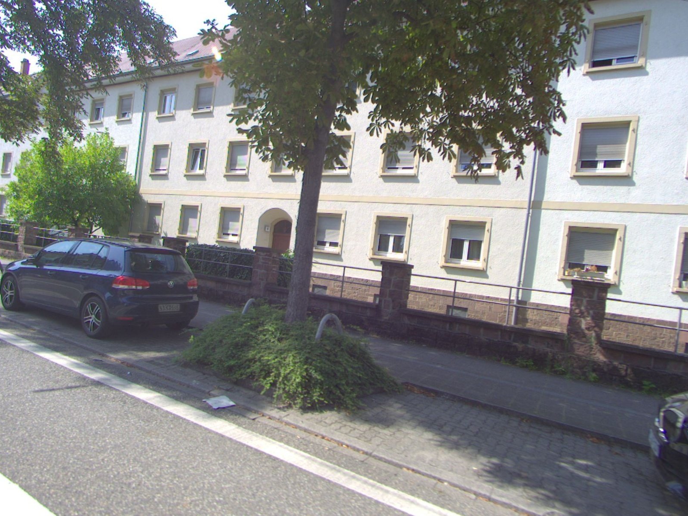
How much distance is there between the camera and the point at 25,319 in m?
6.98

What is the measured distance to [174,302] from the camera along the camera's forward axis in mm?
6763

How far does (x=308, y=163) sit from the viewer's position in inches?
221

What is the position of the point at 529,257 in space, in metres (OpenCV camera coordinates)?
(5.79, -0.02, 13.47)

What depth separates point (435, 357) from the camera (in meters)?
7.59

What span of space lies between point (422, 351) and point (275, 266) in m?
4.69

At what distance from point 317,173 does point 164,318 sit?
11.1 feet

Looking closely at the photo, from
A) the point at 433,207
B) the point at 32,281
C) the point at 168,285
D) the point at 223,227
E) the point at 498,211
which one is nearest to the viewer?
the point at 168,285

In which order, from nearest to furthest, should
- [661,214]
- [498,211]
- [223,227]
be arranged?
1. [661,214]
2. [498,211]
3. [223,227]

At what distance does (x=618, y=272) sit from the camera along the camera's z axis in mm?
12360

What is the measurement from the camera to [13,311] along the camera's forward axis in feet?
24.3

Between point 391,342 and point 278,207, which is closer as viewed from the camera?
point 391,342

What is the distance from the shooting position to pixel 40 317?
7.15 m

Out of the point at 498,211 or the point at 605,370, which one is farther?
the point at 498,211

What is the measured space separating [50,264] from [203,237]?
44.3 feet

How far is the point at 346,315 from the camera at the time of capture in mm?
9528

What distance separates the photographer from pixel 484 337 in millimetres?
8153

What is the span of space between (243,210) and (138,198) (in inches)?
291

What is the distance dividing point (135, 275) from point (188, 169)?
1637 centimetres

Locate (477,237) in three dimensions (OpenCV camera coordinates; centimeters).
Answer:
(446, -66, 1443)

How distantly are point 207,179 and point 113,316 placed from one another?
50.5 ft

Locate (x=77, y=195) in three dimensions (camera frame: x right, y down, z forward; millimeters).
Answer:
(-12361, -2795, 19309)

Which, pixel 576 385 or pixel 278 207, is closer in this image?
pixel 576 385
